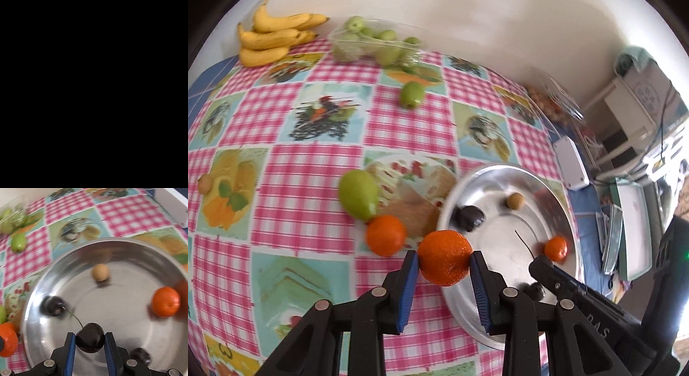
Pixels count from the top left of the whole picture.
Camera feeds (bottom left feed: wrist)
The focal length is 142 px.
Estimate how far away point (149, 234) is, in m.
0.212
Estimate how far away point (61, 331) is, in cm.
19.6
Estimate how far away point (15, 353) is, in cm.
20.5
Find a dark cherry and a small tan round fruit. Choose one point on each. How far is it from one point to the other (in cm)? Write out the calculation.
Dark cherry: pixel (90, 338), depth ≈ 11.6 cm
Small tan round fruit: pixel (100, 272), depth ≈ 18.8 cm
Difference across the image ≈ 7.1 cm
Depth difference = 18.8 - 11.6 = 7.2 cm
Total distance = sqrt(difference across the image^2 + depth difference^2) = sqrt(7.1^2 + 7.2^2) = 10.1 cm
